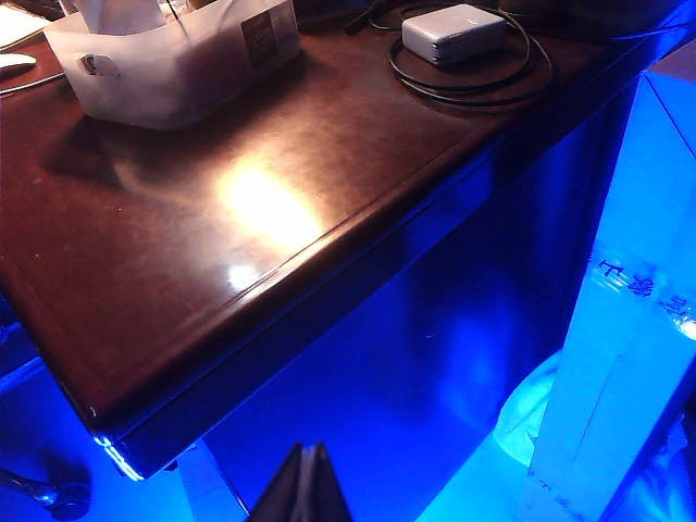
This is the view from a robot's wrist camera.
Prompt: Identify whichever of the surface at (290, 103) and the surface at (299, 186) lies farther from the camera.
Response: The surface at (290, 103)

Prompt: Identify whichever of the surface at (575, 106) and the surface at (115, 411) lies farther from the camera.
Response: The surface at (575, 106)

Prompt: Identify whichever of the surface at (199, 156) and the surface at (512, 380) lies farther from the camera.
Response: The surface at (512, 380)

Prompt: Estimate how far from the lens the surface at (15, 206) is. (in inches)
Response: 15.3 inches

